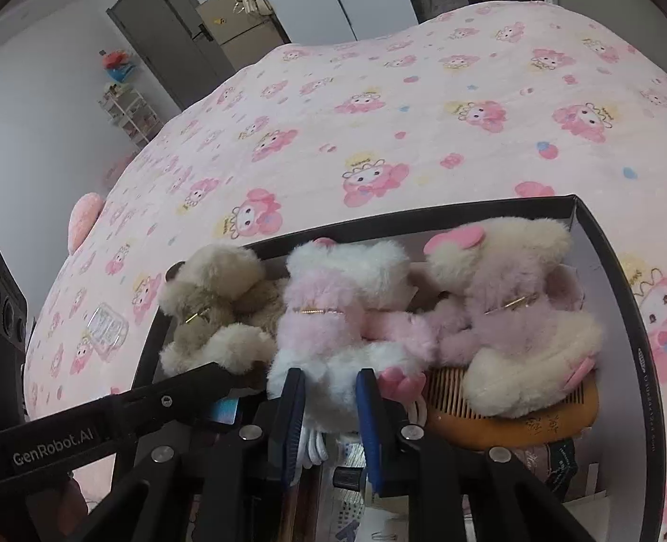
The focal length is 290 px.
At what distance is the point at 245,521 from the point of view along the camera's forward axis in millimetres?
44

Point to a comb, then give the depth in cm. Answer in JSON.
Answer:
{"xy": [508, 432], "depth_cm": 11.6}

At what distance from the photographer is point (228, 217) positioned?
372mm

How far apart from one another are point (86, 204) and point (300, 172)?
1.008m

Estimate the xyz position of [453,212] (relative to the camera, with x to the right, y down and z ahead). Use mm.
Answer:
(66, -33, 150)

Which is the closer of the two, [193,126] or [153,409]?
[153,409]

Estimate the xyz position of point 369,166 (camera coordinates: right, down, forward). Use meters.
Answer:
(0.045, -0.132, 0.348)

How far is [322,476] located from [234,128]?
713 mm

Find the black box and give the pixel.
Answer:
[619,309]

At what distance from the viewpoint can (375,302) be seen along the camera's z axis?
144 millimetres

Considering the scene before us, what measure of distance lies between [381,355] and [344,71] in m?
0.677

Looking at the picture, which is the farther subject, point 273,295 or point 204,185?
point 204,185

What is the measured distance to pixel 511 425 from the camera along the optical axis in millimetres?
118

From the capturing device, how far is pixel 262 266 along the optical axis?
18.5cm

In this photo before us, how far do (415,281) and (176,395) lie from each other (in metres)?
0.137

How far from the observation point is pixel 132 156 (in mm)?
1851

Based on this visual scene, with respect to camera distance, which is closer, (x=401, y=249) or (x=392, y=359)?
(x=392, y=359)

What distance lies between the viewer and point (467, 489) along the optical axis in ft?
0.193

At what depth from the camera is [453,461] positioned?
60 mm
